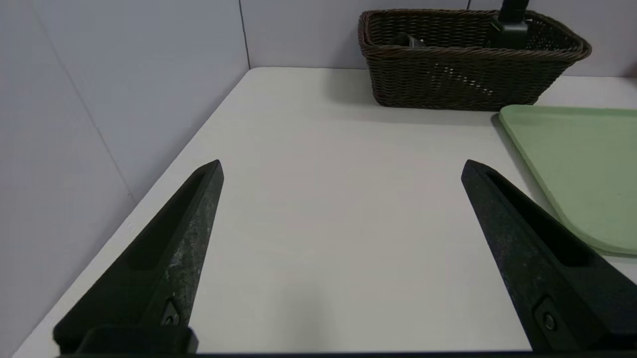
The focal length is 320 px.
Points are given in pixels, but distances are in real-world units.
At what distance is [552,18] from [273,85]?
485 millimetres

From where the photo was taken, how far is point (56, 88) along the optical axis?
26.2 cm

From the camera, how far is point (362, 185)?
355 millimetres

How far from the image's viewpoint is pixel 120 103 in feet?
1.090

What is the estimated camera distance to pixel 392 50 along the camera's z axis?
417mm

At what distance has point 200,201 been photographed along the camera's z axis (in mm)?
96

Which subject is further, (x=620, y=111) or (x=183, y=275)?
(x=620, y=111)

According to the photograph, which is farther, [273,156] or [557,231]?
[273,156]

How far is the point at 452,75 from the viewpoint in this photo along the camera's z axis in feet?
1.434

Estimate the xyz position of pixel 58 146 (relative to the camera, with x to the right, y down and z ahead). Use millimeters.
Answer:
(-217, -25, 268)

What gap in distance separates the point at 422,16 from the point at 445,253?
0.440m

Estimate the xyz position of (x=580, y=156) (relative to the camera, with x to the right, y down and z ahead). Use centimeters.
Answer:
(30.9, -2.4, 37.1)

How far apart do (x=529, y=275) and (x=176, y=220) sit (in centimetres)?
9.4

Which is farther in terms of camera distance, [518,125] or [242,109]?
[242,109]

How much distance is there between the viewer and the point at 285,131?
17.97 inches

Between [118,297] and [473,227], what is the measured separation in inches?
11.86

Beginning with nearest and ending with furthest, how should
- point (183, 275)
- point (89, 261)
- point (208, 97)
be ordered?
point (183, 275) → point (89, 261) → point (208, 97)

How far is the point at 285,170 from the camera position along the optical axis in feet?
1.258

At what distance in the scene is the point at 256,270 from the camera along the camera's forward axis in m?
0.276

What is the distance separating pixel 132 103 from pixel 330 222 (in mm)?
251

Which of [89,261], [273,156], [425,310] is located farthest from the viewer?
[273,156]

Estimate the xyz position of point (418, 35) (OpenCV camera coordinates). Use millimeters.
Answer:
(182, -249, 563)

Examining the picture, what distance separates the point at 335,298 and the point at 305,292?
0.96 inches
